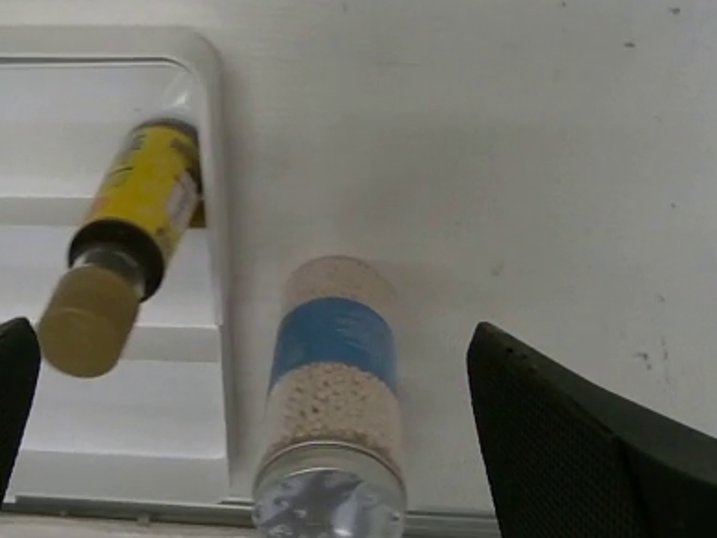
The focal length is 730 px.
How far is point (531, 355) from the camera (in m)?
0.121
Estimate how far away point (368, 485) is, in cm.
25.9
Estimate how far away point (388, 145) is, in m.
0.350
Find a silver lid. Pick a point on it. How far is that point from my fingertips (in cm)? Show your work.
Where the fingertips would meet: at (250, 335), depth ≈ 14.9 cm
Silver lid: at (328, 511), depth ≈ 26.4 cm
Ahead = object depth − fingertip depth = 26.4 − 14.9 = 11.5 cm
Right of the fingertips ≈ 2.3 cm
Down from the fingertips ≈ 7.7 cm
Distance = √(ahead² + right² + down²) = √(11.5² + 2.3² + 7.7²) = 14.0 cm
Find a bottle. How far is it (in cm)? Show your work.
Position in the image: (122, 248)
Edges: (81, 225), (166, 267)
Size in the image = √((166 − 81)² + (267 − 225)²) = 95 px
Physical size ≈ 3.4 cm
Depth = focal length × physical size ÷ size in the image = 730 × 3.4 ÷ 95 = 26.1 cm
